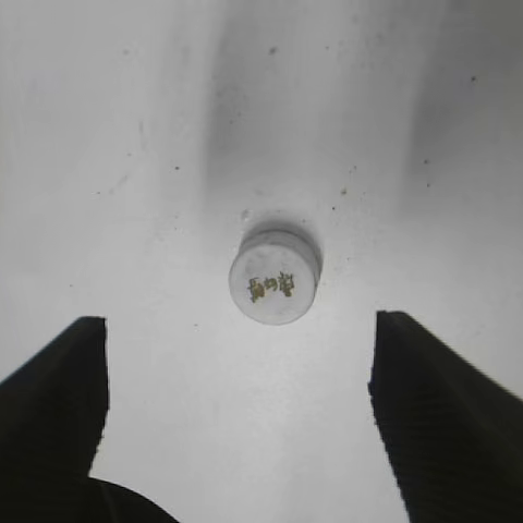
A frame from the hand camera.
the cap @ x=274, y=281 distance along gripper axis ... 52 mm.
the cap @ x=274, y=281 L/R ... Right.
